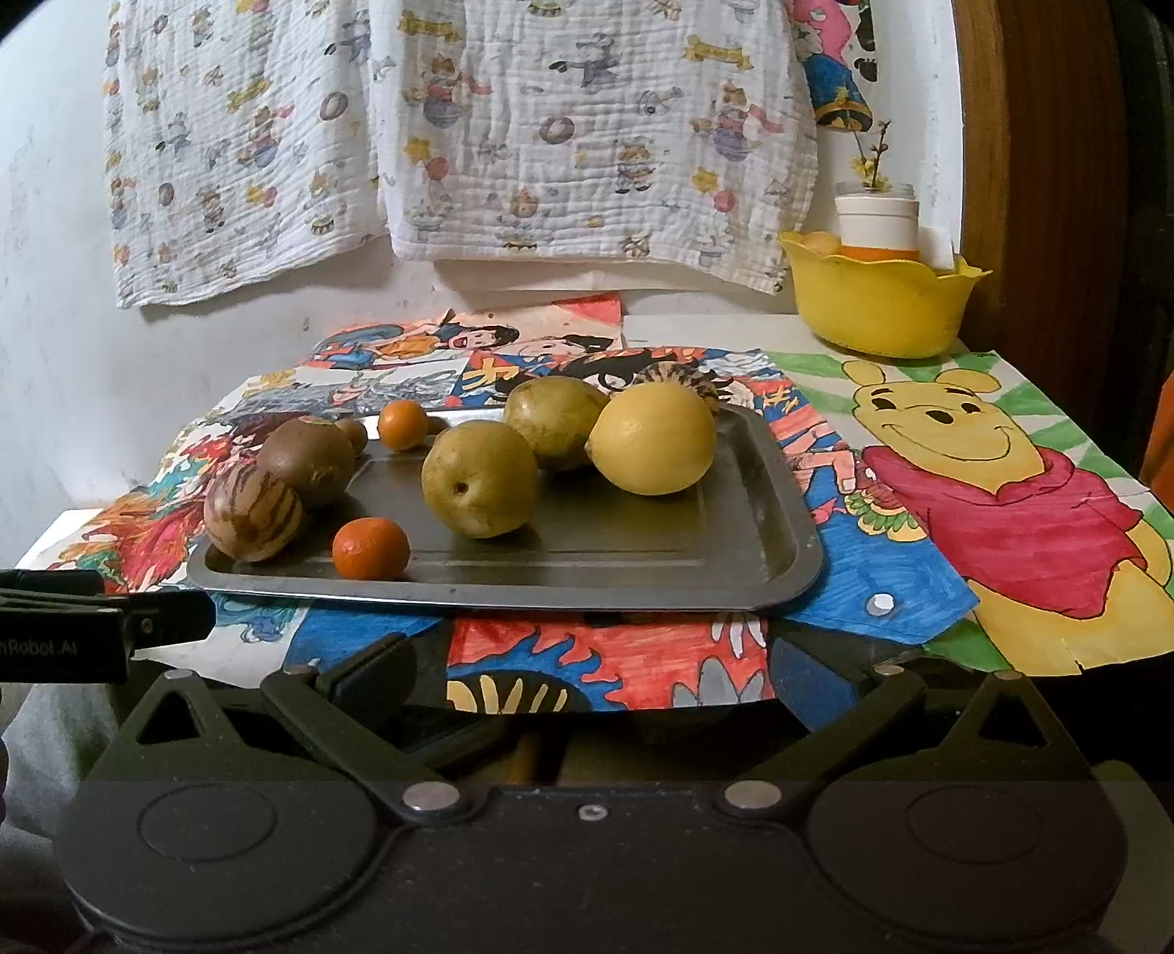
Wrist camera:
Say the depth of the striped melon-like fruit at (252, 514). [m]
Around 0.227 m.
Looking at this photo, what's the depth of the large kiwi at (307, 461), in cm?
Approximately 26.7 cm.
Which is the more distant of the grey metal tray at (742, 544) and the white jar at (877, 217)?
The white jar is the farther one.
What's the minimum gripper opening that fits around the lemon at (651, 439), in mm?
Something like 59 mm.
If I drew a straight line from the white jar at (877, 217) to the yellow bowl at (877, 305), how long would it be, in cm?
Best guess: 8.6 cm.
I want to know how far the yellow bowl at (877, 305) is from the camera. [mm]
About 405 mm from the camera.
